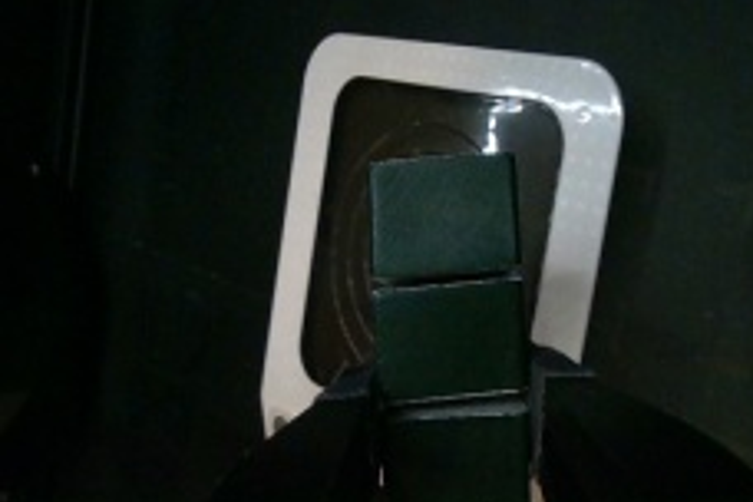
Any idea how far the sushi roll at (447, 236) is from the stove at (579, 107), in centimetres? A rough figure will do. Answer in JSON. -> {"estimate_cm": 11}
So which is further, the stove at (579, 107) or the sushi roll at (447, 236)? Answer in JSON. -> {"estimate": "stove"}
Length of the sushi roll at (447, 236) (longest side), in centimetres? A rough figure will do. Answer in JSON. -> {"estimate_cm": 3}
